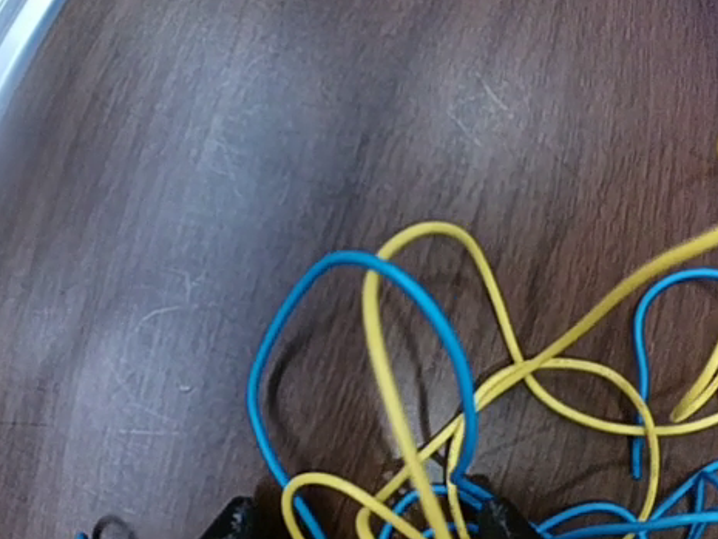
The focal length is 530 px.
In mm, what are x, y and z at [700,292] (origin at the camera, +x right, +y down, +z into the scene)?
(82, 6, 108)

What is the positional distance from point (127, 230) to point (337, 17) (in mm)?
69

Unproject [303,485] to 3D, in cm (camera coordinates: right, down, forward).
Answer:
(-1.1, 4.3, 9.8)

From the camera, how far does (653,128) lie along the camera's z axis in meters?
0.115

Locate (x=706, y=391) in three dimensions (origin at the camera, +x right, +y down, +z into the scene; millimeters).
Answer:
(83, 30, 104)

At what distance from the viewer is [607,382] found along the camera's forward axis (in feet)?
0.342

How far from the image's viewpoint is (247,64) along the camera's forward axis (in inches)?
4.42

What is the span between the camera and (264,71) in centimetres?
11.2

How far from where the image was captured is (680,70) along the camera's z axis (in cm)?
11.8

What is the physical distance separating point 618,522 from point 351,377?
0.228ft

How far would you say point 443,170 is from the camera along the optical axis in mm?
110

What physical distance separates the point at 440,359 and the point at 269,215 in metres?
0.046

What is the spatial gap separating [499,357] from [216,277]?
0.197 feet

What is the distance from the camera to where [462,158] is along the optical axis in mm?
111

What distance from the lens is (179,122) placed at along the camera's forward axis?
0.109 m

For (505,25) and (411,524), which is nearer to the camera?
(411,524)

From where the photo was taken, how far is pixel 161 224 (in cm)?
10.6

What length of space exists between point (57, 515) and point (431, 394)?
0.284ft
